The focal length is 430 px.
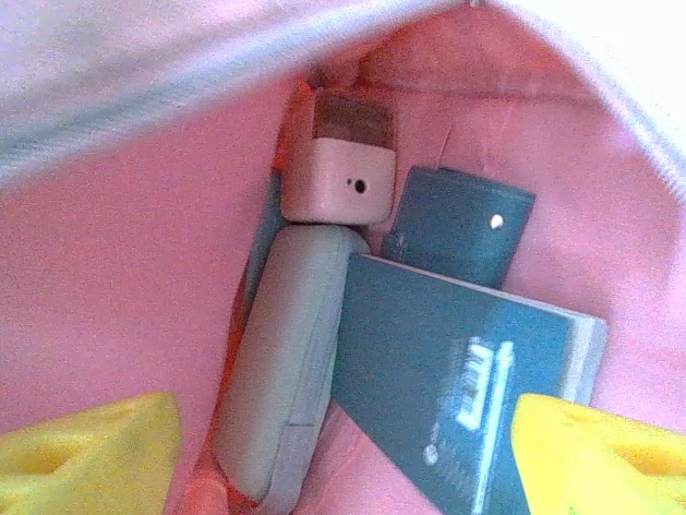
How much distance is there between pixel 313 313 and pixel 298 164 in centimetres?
9.2

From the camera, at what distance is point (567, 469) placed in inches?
2.83

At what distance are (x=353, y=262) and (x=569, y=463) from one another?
0.181 metres

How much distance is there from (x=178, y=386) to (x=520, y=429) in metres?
0.222

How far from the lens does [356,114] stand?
0.838ft

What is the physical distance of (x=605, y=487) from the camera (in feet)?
0.204

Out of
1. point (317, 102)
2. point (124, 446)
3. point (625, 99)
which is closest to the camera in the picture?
point (124, 446)

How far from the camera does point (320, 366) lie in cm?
25.6

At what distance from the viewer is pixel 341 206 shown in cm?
25.1

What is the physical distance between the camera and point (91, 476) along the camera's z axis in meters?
0.063

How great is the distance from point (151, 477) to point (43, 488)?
0.027m

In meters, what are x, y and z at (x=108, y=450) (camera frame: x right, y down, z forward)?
(-0.037, 0.031, 0.068)

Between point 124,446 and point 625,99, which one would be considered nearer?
point 124,446

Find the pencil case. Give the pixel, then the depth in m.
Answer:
(281, 355), 0.255 m

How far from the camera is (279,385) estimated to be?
0.832 feet

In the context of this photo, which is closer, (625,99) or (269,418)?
(625,99)

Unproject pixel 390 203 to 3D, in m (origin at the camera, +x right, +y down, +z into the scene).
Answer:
(0.030, -0.034, 0.266)

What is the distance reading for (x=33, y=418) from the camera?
19.2cm
